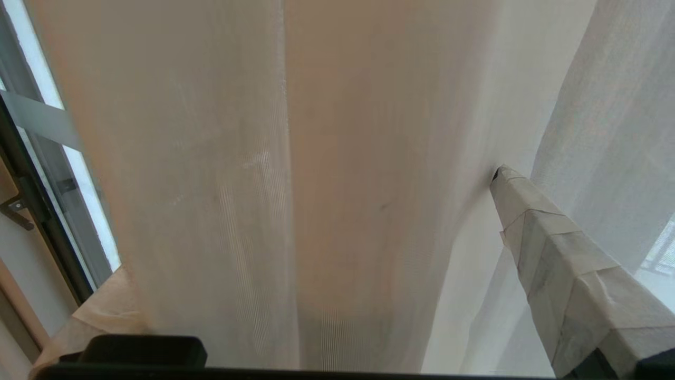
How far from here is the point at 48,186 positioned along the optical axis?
0.734 m

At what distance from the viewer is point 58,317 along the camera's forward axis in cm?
93.5

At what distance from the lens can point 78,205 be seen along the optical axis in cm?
80.3

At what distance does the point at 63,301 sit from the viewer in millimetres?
931

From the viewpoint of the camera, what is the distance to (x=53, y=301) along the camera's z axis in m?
0.911

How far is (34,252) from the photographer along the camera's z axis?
842 millimetres

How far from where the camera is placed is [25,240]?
81.9cm
